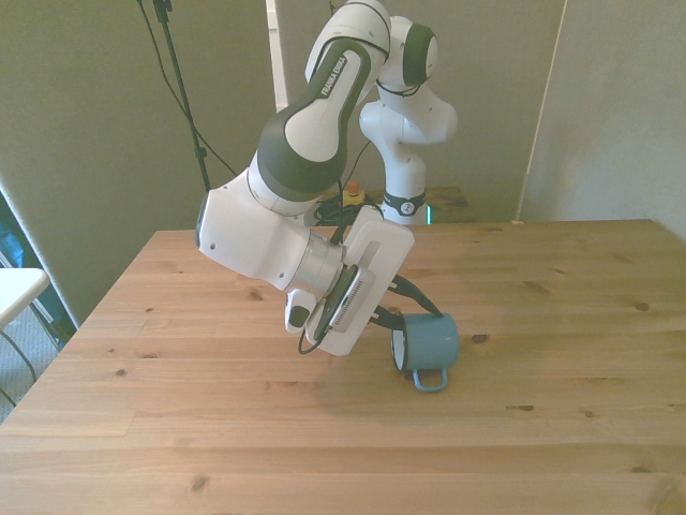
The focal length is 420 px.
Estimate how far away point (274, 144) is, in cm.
44.8
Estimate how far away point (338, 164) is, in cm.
47.0
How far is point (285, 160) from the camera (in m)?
0.45
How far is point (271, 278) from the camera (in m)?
0.52
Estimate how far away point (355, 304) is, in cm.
55.8
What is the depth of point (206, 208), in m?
0.48
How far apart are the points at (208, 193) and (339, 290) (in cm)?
19.5
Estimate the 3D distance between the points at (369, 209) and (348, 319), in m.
0.15
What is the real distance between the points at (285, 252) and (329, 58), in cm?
25.1
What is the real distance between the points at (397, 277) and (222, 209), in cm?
23.7
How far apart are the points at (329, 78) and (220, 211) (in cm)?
20.8
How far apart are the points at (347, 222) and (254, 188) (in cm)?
12.2
